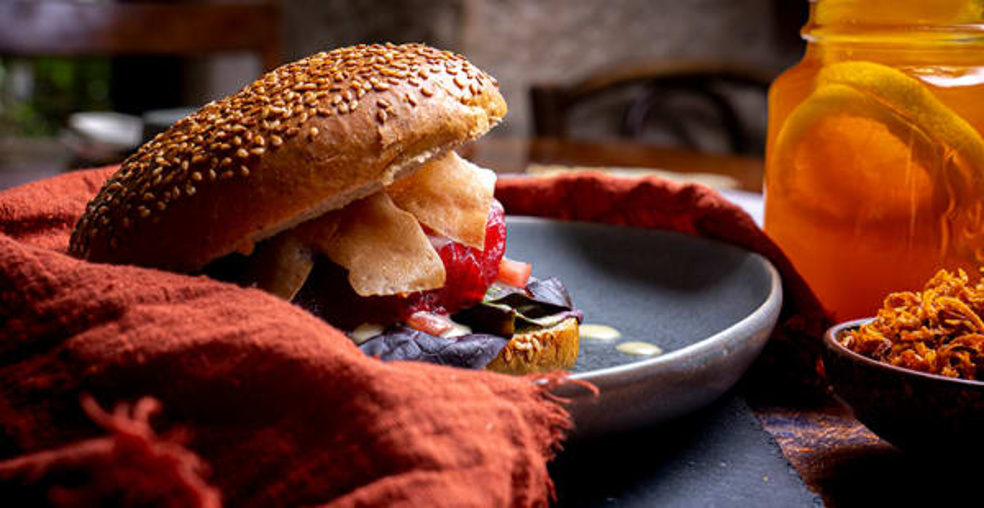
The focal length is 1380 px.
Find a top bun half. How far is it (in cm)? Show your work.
Position in the image: (286, 153)
Edge pixels: (69, 244), (486, 74)
Size in the image = √((486 − 69)² + (244 − 74)²) = 450 px
True size ≈ 10.6 cm
Distance = focal length × true size / size in the image = 1380 × 10.6 / 450 = 32.5 cm
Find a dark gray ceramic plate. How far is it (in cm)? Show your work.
Position in the image: (655, 312)
Edge pixels: (507, 249), (750, 361)
Size in the image = √((750 − 507)² + (361 − 249)²) = 268 px
True size ≈ 7.7 cm
Distance = focal length × true size / size in the image = 1380 × 7.7 / 268 = 39.6 cm
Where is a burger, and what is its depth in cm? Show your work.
Position in the image: (345, 207)
Edge pixels: (128, 158), (576, 310)
Size in the image = √((576 − 128)² + (310 − 158)²) = 473 px
True size ≈ 11.4 cm
Distance = focal length × true size / size in the image = 1380 × 11.4 / 473 = 33.3 cm
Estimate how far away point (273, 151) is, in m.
0.320
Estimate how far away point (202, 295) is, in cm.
28.4
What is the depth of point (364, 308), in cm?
33.7
